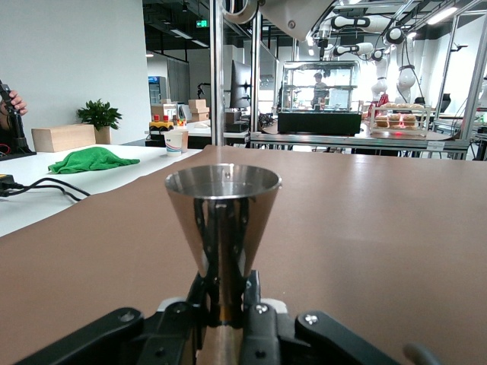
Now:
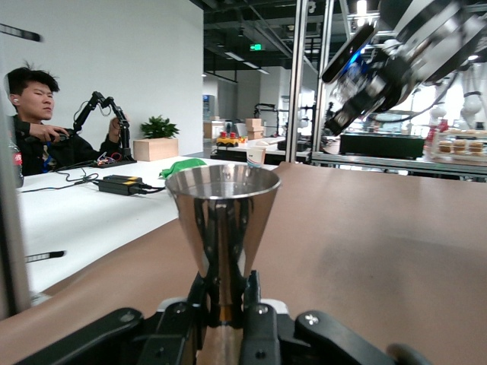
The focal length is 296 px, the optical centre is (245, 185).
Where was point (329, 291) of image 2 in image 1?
hidden
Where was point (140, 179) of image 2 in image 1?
[10, 176]
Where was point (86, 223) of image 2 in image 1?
out of view
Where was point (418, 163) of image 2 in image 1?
[359, 140]
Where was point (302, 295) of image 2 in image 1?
hidden
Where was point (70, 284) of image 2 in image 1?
out of view
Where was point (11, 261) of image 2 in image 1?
out of view
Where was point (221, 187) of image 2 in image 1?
moved
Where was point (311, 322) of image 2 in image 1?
on the gripper
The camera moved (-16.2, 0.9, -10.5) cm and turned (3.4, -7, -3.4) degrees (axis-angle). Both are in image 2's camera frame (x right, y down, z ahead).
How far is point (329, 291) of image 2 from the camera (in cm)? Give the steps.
Match in image 1: hidden, so can't triangulate
Estimated depth ≈ 36.4 cm
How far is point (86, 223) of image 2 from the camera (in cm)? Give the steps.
Match in image 1: out of view, so can't triangulate
Estimated depth ≈ 57.7 cm
